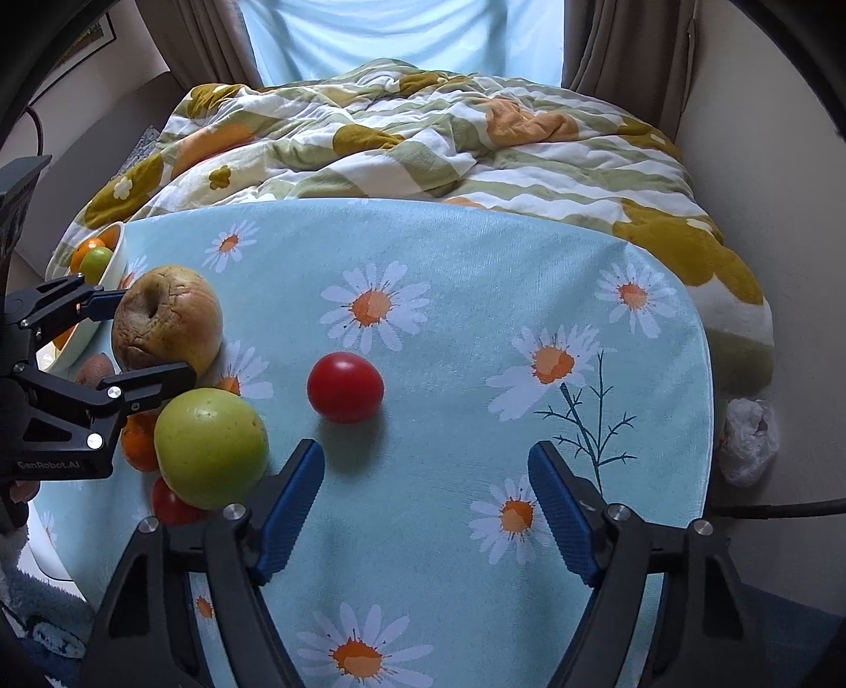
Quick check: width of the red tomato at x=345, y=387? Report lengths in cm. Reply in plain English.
The red tomato at x=345, y=387 is roughly 3.3 centimeters across.
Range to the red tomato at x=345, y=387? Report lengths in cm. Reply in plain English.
In camera coordinates, the red tomato at x=345, y=387 has a depth of 12.9 centimeters.
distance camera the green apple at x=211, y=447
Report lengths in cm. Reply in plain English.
The range from the camera to the green apple at x=211, y=447 is 10.1 centimeters.
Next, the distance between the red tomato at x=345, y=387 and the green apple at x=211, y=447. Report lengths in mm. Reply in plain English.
The actual distance between the red tomato at x=345, y=387 and the green apple at x=211, y=447 is close to 60 millimeters.
